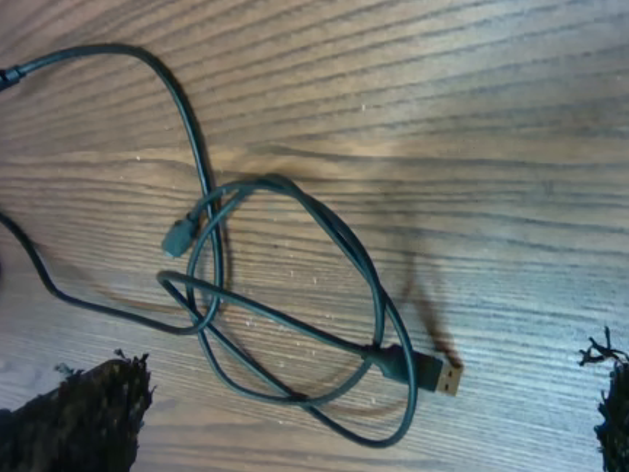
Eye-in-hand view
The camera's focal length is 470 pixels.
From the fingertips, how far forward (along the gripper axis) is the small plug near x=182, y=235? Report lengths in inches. approx. 5.7 in
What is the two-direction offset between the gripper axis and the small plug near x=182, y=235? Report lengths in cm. left by 10.4 cm, down by 4.1 cm
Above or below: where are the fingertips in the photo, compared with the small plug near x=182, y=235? below
